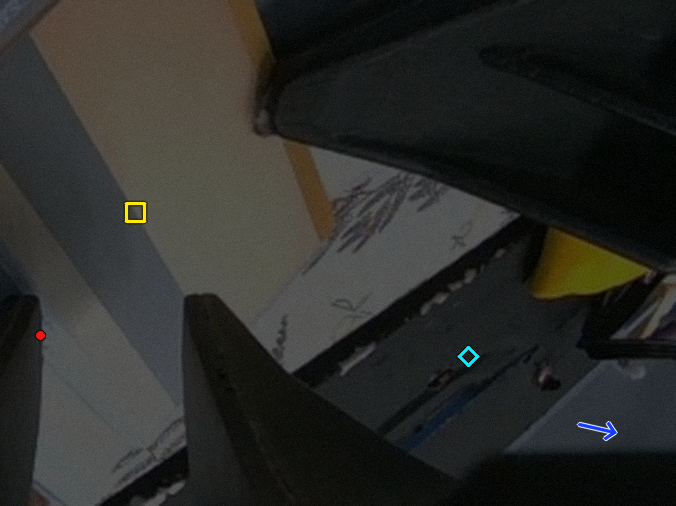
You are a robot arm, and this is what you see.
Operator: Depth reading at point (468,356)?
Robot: 0.342 meters
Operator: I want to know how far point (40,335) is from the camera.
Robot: 0.143 meters
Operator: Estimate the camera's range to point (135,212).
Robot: 0.156 meters
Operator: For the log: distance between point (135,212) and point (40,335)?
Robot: 0.025 meters
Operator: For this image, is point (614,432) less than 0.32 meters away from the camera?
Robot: No
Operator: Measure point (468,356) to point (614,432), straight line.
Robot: 0.248 meters
